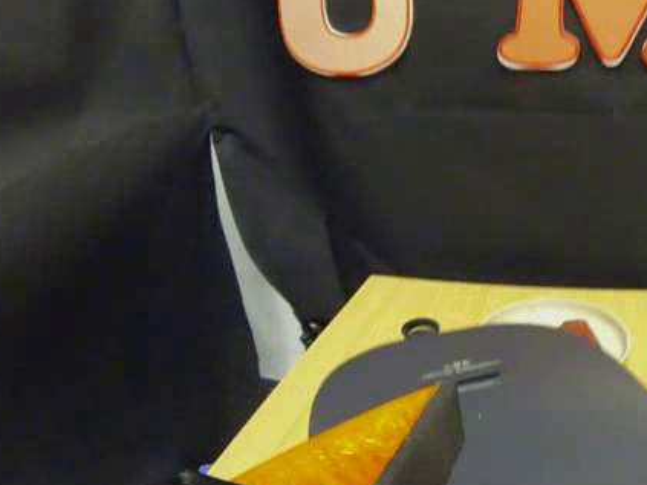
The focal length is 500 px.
Depth-wise, point (545, 299) exceeds point (340, 397) by 311 mm.
The distance between the camera and the rice cooker @ (519, 484) comes out to 216 mm.
In this image, the depth of point (536, 285) is roughly 792 mm.
